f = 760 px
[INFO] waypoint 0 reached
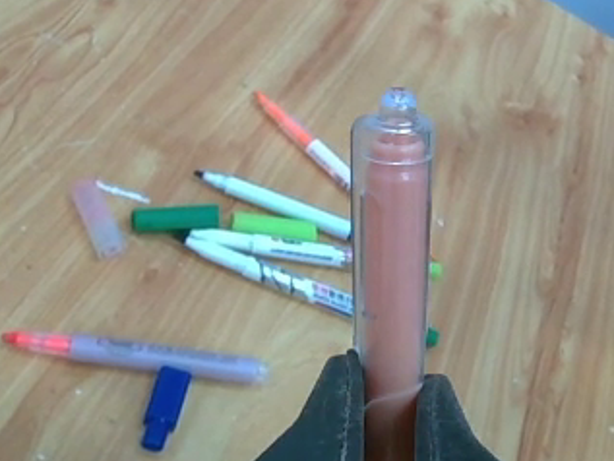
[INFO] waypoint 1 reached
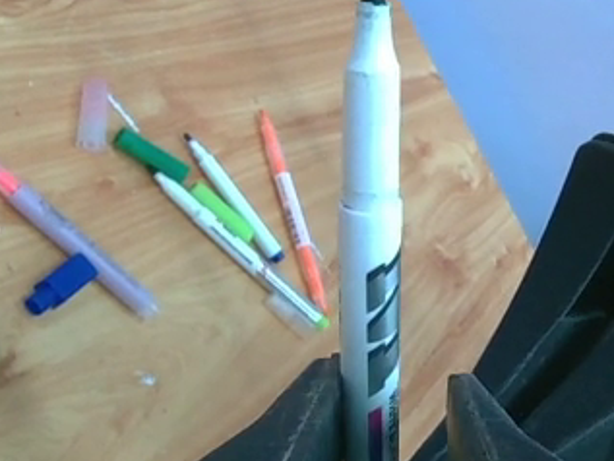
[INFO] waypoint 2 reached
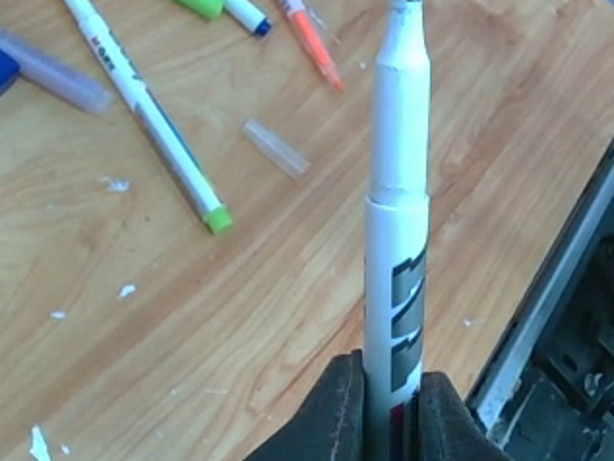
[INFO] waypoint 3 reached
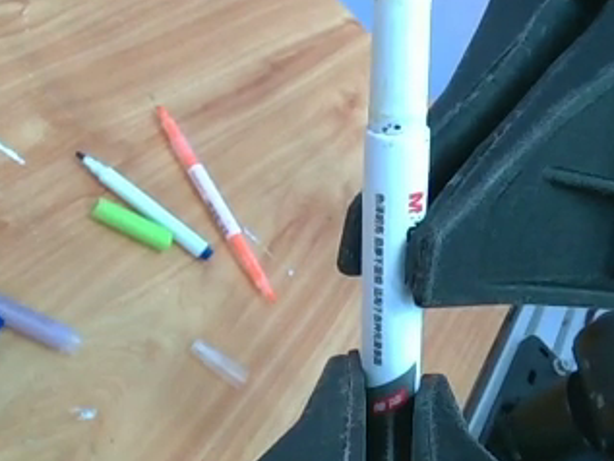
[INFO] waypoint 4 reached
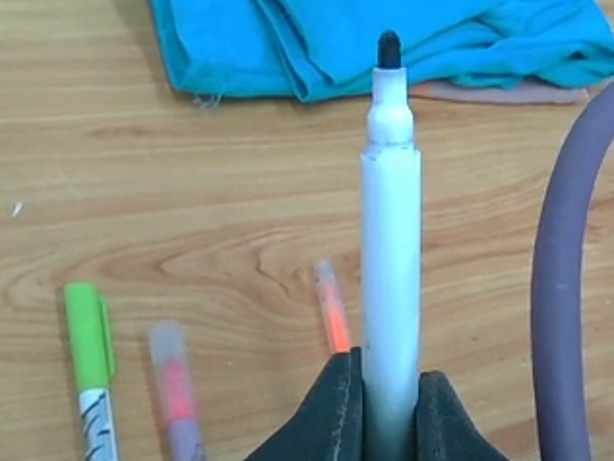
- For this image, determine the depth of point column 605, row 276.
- The z-distance from the camera to point column 605, row 276 is 378 millimeters.
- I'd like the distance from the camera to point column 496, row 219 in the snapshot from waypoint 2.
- The camera sees point column 496, row 219 in the snapshot from waypoint 2 at a depth of 406 millimeters.
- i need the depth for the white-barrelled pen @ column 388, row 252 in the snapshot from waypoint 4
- The white-barrelled pen @ column 388, row 252 in the snapshot from waypoint 4 appears at a camera distance of 112 millimeters.
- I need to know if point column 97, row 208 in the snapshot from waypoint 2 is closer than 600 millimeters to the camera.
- yes
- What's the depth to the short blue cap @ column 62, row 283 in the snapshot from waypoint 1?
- The z-distance from the camera to the short blue cap @ column 62, row 283 in the snapshot from waypoint 1 is 333 millimeters.
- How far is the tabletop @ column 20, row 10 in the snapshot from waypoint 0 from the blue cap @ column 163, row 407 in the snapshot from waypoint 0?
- A straight line from the tabletop @ column 20, row 10 in the snapshot from waypoint 0 to the blue cap @ column 163, row 407 in the snapshot from waypoint 0 would be 239 millimeters long.
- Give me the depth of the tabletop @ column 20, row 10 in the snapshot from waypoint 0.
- From the lens, the tabletop @ column 20, row 10 in the snapshot from waypoint 0 is about 424 millimeters away.
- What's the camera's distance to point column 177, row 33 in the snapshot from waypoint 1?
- The z-distance from the camera to point column 177, row 33 in the snapshot from waypoint 1 is 470 millimeters.
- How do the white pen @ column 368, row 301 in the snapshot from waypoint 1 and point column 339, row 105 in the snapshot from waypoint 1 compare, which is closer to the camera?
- From the camera's viewpoint, the closer of the white pen @ column 368, row 301 in the snapshot from waypoint 1 and point column 339, row 105 in the snapshot from waypoint 1 is the white pen @ column 368, row 301 in the snapshot from waypoint 1.
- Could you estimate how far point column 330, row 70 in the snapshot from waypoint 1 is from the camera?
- From where the picture was taken, point column 330, row 70 in the snapshot from waypoint 1 is about 576 millimeters away.
